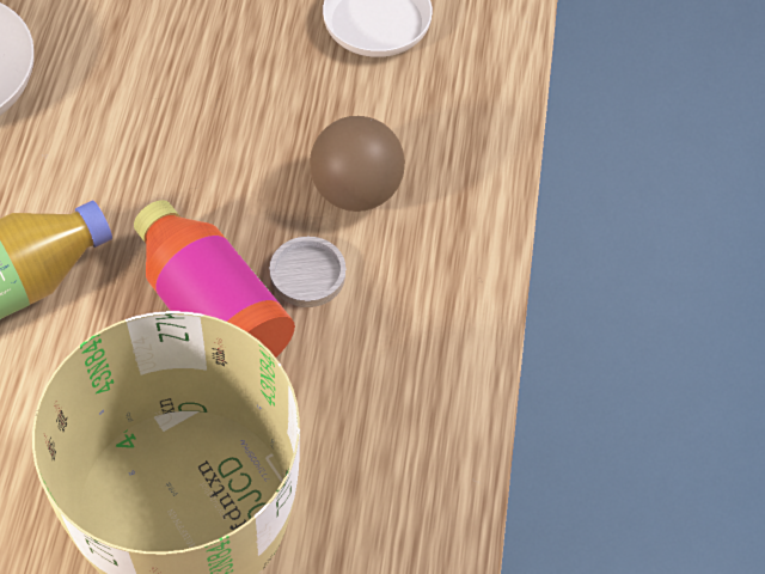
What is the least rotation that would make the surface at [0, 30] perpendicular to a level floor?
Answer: 40 deg
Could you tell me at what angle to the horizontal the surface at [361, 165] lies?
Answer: 39 deg
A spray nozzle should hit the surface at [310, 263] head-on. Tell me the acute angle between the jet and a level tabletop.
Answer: 90 deg
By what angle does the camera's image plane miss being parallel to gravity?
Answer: 58 deg
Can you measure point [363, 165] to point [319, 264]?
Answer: 3 inches
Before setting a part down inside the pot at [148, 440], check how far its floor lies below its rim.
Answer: 4 inches
